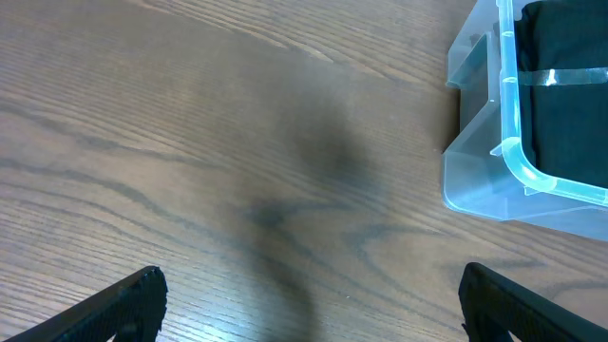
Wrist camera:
1. Where is the black garment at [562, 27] left-right relative to the gripper fingers, and how far? Measure in centimetres.
right: 21.1 cm
2. how far ahead of the gripper tips is the black garment along its axis
Measure in centimetres.
about 20.7 cm
